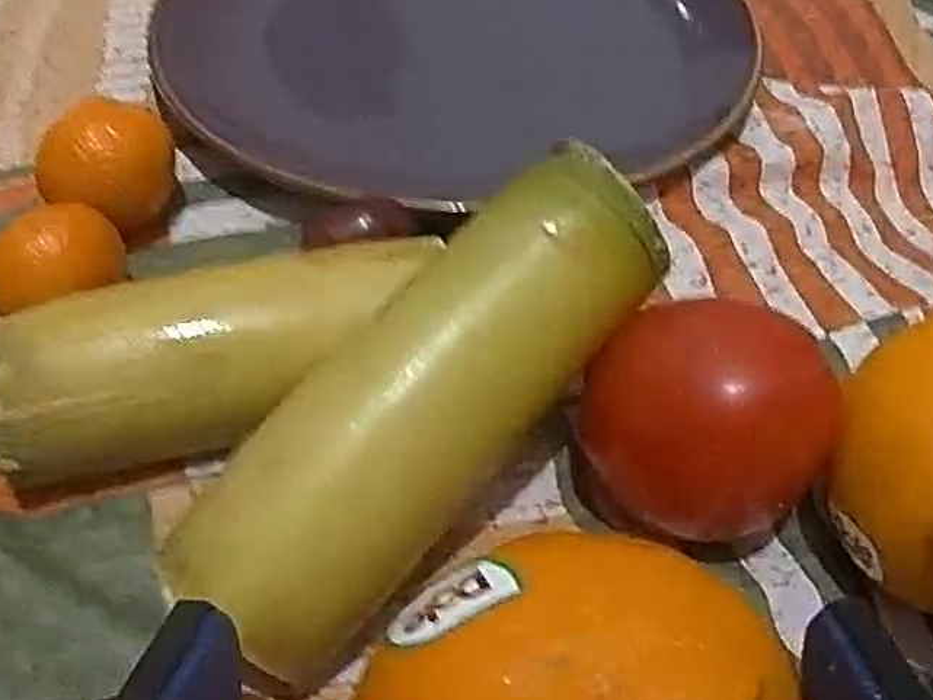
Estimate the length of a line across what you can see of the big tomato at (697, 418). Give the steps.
True size ≈ 4.9 cm
Opposite edges: (584, 381), (828, 462)
Apparent size = √((828 − 584)² + (462 − 381)²) = 257 px
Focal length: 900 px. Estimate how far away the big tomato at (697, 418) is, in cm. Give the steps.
Distance from the camera = focal length × true size ÷ apparent size = 900 × 4.9 ÷ 257 = 17.2 cm
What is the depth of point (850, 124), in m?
0.265
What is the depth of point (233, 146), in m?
0.219
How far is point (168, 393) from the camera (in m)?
0.162
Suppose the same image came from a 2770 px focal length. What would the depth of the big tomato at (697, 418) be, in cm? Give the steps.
Distance from the camera = focal length × true size ÷ apparent size = 2770 × 4.9 ÷ 257 = 52.8 cm
